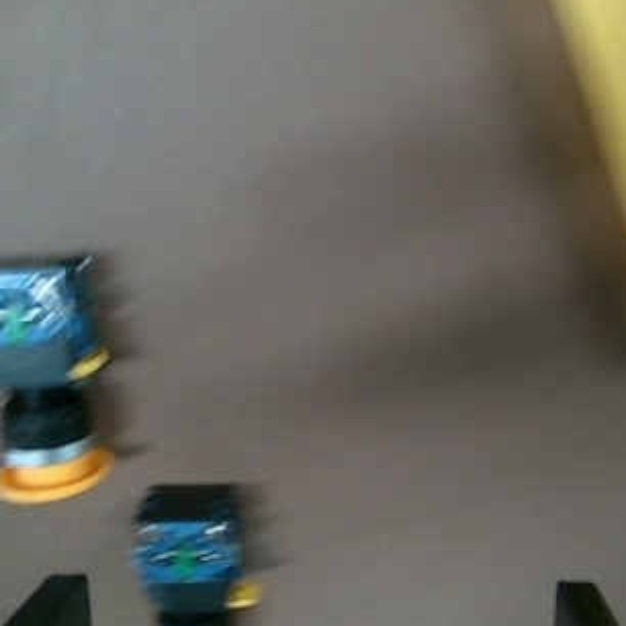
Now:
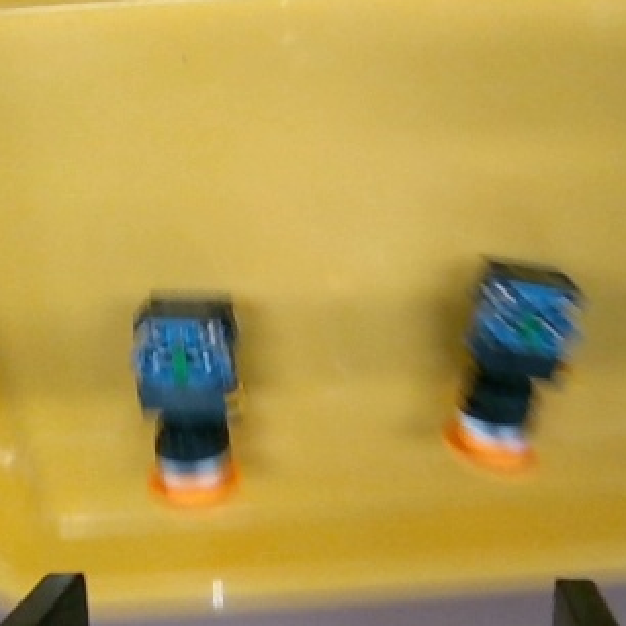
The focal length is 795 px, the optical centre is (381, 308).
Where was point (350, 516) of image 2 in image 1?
out of view
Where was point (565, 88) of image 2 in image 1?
out of view
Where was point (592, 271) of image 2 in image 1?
out of view
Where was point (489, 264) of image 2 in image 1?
out of view
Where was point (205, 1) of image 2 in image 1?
out of view
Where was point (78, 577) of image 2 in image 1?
on the gripper
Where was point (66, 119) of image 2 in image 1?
out of view
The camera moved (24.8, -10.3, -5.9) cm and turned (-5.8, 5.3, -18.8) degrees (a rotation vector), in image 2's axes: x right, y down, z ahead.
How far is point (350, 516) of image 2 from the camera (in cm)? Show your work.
Same point in image 1: out of view, so can't triangulate
Depth by eye ≈ 35.5 cm
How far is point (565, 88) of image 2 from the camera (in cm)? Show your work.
Same point in image 1: out of view, so can't triangulate
Depth by eye ≈ 28.7 cm
